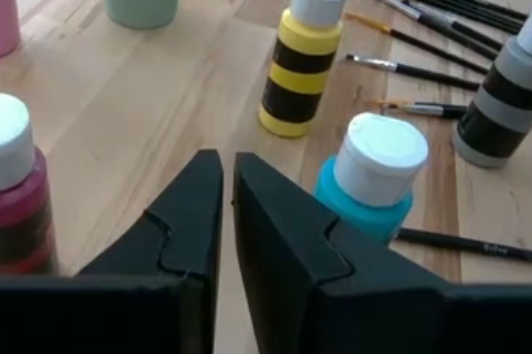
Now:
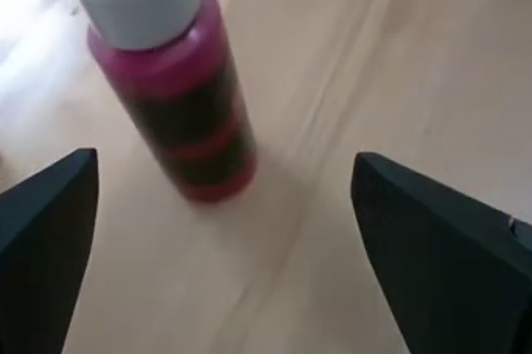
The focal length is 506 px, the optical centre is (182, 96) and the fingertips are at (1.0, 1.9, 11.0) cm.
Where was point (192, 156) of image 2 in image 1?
[11, 271]
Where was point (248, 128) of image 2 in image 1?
[54, 249]
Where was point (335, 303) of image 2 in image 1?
out of view
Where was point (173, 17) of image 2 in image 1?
[15, 173]
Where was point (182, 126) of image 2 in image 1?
[6, 249]
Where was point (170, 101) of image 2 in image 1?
[2, 230]
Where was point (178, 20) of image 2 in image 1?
[17, 175]
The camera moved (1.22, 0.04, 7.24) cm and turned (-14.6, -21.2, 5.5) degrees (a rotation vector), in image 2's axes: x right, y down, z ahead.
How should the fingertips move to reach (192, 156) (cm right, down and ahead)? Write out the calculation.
In image 1: (11, 271)
Lens distortion: small, but the parallax is too slight for a reliable depth
Depth ~ 15.1 cm
Right of the camera = (x - centre x) * depth / focal length = (192 - 182) * 15.1 / 506 = 0.3 cm
Down from the camera = (y - centre y) * depth / focal length = (156 - 96) * 15.1 / 506 = 1.8 cm
From the fingertips = (right, down, depth) - fingertips = (0.3, 1.8, 15.1) - (1.0, 1.9, 11.0) = (-0.7, -0.1, 4.1) cm
If I closed now, would that point be between the fingertips? no
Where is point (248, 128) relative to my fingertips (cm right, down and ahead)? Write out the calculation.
In image 1: (54, 249)
Lens distortion: small, but the parallax is too slight for a reliable depth
Depth ~ 16.5 cm
Right of the camera = (x - centre x) * depth / focal length = (248 - 182) * 16.5 / 506 = 2.2 cm
Down from the camera = (y - centre y) * depth / focal length = (128 - 96) * 16.5 / 506 = 1.0 cm
From the fingertips = (right, down, depth) - fingertips = (2.2, 1.0, 16.5) - (1.0, 1.9, 11.0) = (1.2, -0.9, 5.5) cm
If I closed now, would that point be between the fingertips? no
